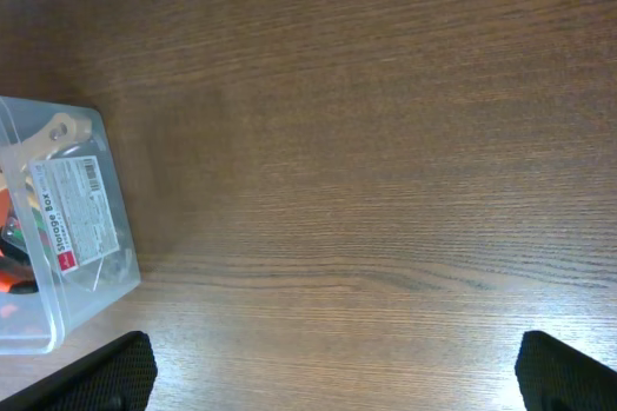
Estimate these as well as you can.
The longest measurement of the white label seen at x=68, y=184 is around 80 millimetres.
